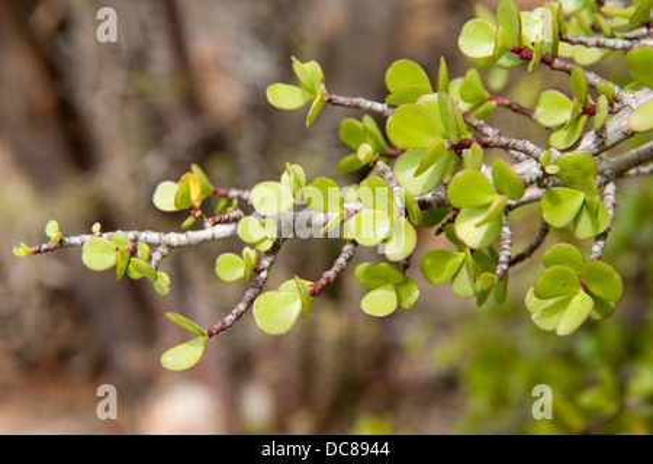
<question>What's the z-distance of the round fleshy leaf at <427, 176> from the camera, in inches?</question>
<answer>Roughly 10.5 in from the viewpoint.</answer>
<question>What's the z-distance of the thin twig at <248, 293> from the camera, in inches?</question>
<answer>Roughly 11.0 in from the viewpoint.</answer>
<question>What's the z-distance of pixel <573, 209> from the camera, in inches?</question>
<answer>Roughly 10.4 in from the viewpoint.</answer>
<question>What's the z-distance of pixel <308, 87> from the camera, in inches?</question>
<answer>Roughly 11.7 in from the viewpoint.</answer>
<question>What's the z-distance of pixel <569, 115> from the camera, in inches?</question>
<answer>Roughly 11.1 in from the viewpoint.</answer>
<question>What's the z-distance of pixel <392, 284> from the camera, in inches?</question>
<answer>Roughly 11.3 in from the viewpoint.</answer>
